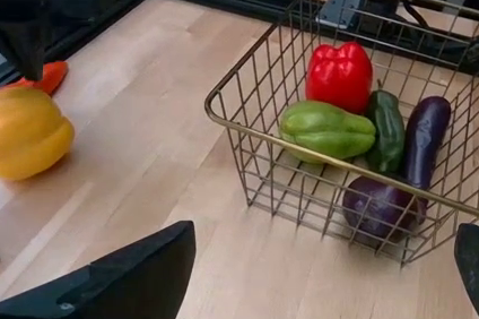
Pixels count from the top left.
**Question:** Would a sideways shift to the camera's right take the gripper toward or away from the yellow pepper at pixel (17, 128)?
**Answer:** away from

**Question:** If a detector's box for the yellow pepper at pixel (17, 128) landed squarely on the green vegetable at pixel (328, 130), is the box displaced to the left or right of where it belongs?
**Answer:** right

